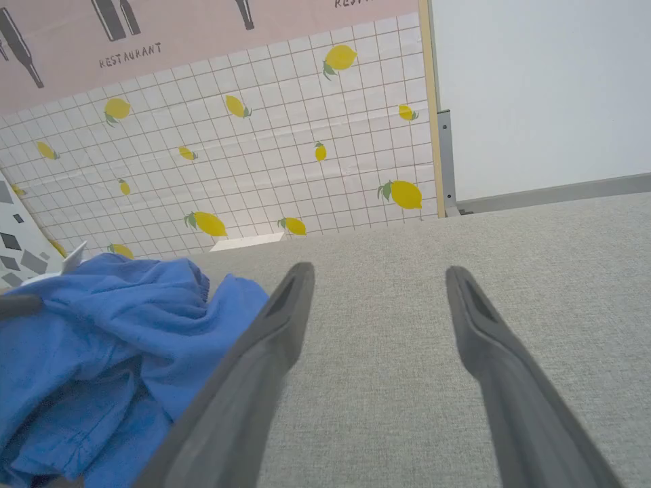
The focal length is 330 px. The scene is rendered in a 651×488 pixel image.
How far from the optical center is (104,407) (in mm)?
211

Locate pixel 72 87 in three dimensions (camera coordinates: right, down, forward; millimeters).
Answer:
(-625, -390, 891)

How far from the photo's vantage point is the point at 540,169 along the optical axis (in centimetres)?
94.1

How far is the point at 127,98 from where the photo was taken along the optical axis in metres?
0.883

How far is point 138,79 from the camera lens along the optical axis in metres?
0.855

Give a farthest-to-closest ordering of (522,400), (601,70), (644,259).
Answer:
(601,70)
(644,259)
(522,400)

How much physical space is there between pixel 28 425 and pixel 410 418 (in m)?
0.214

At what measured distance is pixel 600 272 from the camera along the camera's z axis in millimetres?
241

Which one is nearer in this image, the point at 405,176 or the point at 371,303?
the point at 371,303

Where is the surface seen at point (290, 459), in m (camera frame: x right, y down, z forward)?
(-0.019, 0.120, 0.190)

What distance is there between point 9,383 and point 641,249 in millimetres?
453

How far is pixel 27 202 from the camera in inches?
43.59

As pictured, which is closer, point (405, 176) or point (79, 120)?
point (405, 176)

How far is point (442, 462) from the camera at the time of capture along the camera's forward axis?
163 mm

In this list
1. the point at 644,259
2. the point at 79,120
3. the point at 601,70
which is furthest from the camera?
the point at 79,120

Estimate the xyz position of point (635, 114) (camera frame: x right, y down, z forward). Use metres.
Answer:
(0.868, -0.366, 0.819)

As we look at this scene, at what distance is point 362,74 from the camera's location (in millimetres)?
758

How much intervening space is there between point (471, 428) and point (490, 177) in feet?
3.176

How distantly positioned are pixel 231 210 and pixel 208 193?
0.249 ft

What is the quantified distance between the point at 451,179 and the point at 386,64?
0.408m

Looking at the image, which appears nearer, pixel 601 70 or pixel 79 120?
pixel 601 70

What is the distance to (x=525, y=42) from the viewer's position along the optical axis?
31.33 inches

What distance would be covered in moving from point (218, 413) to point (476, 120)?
1.034 metres
